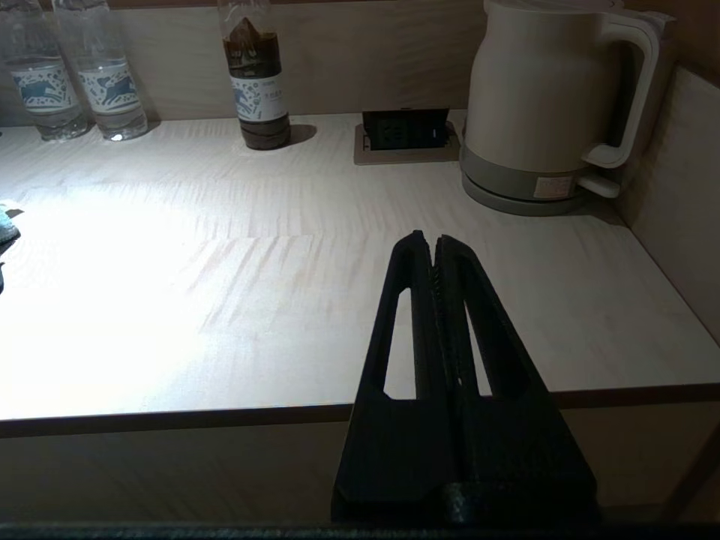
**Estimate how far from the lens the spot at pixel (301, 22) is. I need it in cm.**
65.7 cm.

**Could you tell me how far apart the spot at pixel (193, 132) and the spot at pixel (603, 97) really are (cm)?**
54.1 cm.

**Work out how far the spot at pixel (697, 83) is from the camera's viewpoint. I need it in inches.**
13.5 in.

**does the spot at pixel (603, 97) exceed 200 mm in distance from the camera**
Yes.

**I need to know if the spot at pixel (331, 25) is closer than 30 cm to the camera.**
No.

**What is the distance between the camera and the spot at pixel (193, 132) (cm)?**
70.7 cm.

